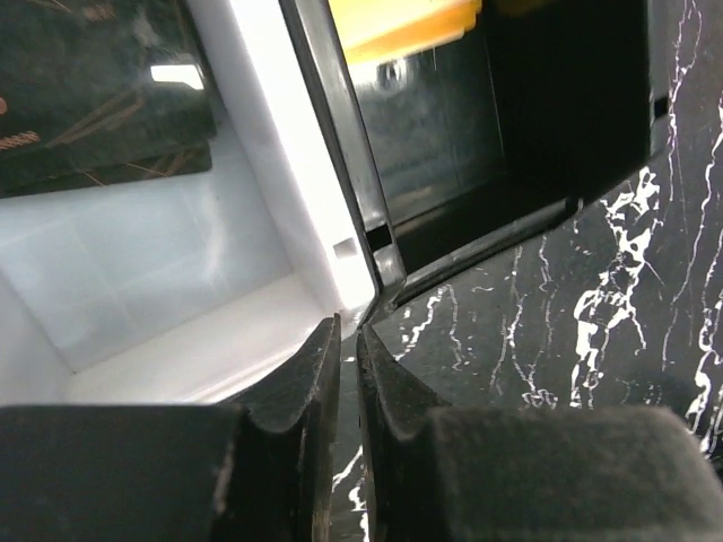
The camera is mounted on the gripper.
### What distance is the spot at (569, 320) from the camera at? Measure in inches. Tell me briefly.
Looking through the camera, the spot at (569, 320) is about 11.1 in away.

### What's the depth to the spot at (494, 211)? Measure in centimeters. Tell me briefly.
The distance from the camera to the spot at (494, 211) is 20.2 cm.

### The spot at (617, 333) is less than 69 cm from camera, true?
Yep

